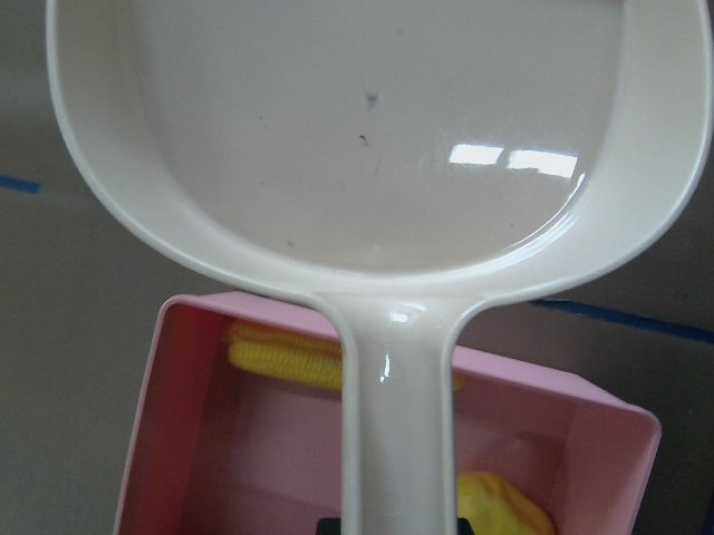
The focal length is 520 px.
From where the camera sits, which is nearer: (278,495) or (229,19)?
(229,19)

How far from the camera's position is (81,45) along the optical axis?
17.7 cm

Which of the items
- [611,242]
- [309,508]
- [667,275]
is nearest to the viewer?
[611,242]

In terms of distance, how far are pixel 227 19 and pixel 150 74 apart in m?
0.04

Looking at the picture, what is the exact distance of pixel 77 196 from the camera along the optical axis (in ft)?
1.47

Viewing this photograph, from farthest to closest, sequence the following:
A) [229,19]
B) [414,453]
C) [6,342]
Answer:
1. [6,342]
2. [229,19]
3. [414,453]

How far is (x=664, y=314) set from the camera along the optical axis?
1.301 feet

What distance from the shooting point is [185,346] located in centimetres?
36.0

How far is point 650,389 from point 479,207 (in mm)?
299

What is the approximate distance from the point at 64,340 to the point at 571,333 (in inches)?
17.25

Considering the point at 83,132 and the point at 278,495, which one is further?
the point at 278,495

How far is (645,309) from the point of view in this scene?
0.40 m

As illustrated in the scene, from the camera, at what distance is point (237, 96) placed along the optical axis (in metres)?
0.20

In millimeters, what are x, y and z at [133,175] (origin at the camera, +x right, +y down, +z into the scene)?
(-75, -32, 173)

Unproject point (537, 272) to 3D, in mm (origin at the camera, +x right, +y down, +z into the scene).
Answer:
(56, 1, 161)

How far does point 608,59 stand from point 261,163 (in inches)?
5.52

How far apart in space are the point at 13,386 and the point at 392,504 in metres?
0.49

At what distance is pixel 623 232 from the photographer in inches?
6.55

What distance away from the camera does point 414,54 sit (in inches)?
7.85

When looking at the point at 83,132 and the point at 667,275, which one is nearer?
the point at 83,132

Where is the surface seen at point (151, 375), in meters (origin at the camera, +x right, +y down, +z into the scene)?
(-0.129, 0.065, 0.324)

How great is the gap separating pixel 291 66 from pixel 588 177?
0.12m

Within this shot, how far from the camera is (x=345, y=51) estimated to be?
0.20 m
